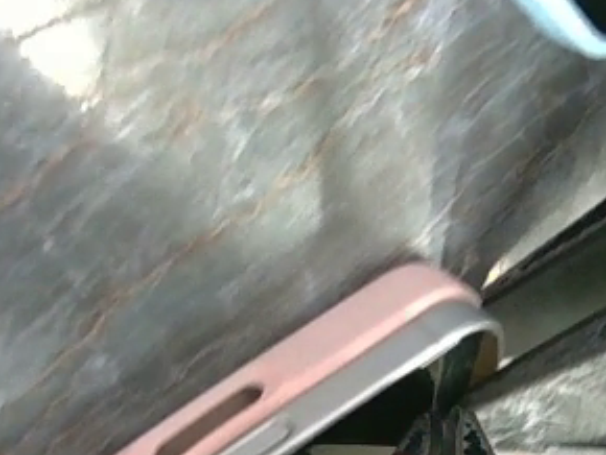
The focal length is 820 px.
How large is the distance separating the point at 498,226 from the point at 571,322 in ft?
0.08

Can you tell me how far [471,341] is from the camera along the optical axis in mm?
139

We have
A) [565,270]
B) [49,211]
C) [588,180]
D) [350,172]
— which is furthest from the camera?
[588,180]

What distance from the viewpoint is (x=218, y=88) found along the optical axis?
10.9 cm

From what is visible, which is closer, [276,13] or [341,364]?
[276,13]

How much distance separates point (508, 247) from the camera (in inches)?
6.50

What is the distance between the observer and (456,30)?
0.420 ft

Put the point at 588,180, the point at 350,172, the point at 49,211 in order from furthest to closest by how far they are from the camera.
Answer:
the point at 588,180 → the point at 350,172 → the point at 49,211

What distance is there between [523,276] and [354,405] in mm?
47

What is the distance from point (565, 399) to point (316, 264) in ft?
0.16

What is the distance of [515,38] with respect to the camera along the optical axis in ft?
0.45

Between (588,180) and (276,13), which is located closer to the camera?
(276,13)

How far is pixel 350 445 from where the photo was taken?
13.7cm

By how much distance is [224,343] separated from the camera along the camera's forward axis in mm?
131

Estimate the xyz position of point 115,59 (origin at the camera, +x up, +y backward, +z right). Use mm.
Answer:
(19, -100, -20)

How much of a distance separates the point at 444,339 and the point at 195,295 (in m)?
0.04

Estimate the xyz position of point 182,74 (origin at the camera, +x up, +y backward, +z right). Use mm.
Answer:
(18, -105, -14)

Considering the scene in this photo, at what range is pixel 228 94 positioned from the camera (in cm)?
11.0

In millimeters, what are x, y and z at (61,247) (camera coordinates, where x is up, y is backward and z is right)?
(-3, -107, -29)

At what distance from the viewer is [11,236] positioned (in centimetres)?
10.3

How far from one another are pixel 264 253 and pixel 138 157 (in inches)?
1.07

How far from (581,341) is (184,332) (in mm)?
63

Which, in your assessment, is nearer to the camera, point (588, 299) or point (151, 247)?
point (151, 247)
